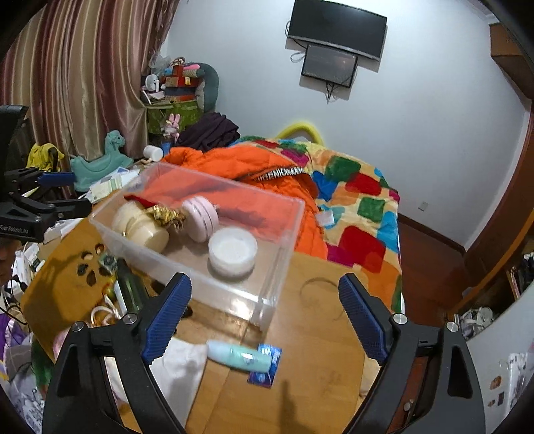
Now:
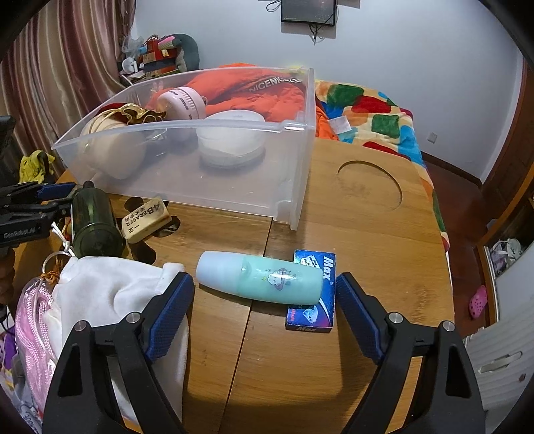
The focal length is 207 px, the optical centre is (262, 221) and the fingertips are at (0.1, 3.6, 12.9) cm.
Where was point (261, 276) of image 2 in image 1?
[239, 357]
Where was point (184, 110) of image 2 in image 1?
[202, 223]
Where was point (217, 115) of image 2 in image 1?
[225, 232]
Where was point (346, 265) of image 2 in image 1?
[289, 355]
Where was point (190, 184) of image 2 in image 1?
[200, 284]
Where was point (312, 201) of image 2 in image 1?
[278, 309]
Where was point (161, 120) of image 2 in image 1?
[182, 225]
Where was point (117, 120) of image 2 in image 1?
[148, 217]
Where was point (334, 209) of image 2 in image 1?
[291, 318]
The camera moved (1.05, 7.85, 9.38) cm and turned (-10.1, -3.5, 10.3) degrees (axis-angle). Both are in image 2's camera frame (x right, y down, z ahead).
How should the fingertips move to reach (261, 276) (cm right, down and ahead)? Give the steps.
Same point in image 1: (239, 357)
Lens distortion: too large to triangulate
Depth by eye: about 10.6 cm
Right of the camera = (x - centre x) * depth / focal length = (261 - 262) * 10.6 / 207 = -0.1 cm
Down from the camera = (y - centre y) * depth / focal length = (276 - 221) * 10.6 / 207 = 2.8 cm
Offset = (right, down, depth) - fingertips = (-0.1, 2.8, 10.6) - (0.1, 3.6, 12.9) = (-0.2, -0.8, -2.3) cm
Between the fingers? maybe
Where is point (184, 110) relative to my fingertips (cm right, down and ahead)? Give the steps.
Same point in image 1: (202, 223)
Lens distortion: too large to triangulate
Depth by eye: about 16.8 cm
Right of the camera: about -7.6 cm
Down from the camera: about -10.8 cm
Offset = (right, down, depth) - fingertips = (-7.6, -10.8, 16.8) - (0.1, 3.6, 12.9) = (-7.7, -14.4, 3.9) cm
Between the fingers? no
